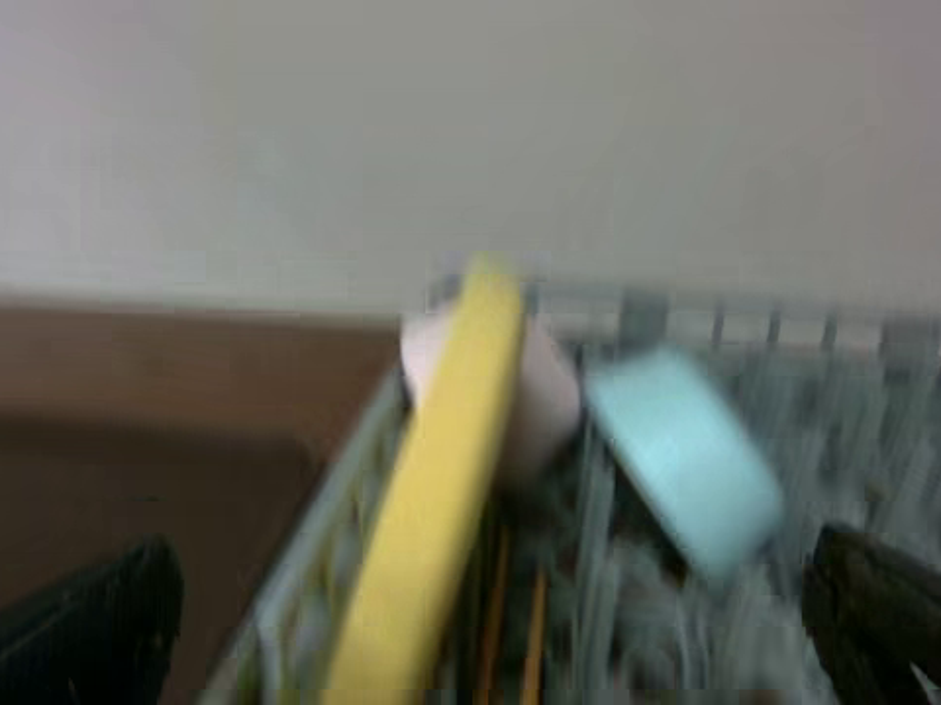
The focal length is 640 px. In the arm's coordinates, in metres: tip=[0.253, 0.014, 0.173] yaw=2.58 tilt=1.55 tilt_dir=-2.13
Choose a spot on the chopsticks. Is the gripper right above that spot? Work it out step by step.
Chopsticks: pixel (536, 639)
Spot straight below the gripper: below the picture
Error right in the picture ≈ 0.026 m
Error up in the picture ≈ 0.128 m
Picture right, in the arm's axes = (cos(yaw), sin(yaw)) = (cos(2.58), sin(2.58)) = (-0.846, 0.533)
Picture up, in the arm's axes = (-sin(yaw), cos(yaw)) = (-0.533, -0.846)
Move = error right × picture right + error up × picture up = 0.026 × (-0.846, 0.533) + 0.128 × (-0.533, -0.846) = (-0.090, -0.094) m
Goal = tip + move = (0.253, 0.014) + (-0.090, -0.094) = (0.163, -0.080) m
Distance to move = √((-0.090)² + (-0.094)²) = 0.130 m
Lined up (within 0.02 m)? 0.130 ≥ 0.02, so no
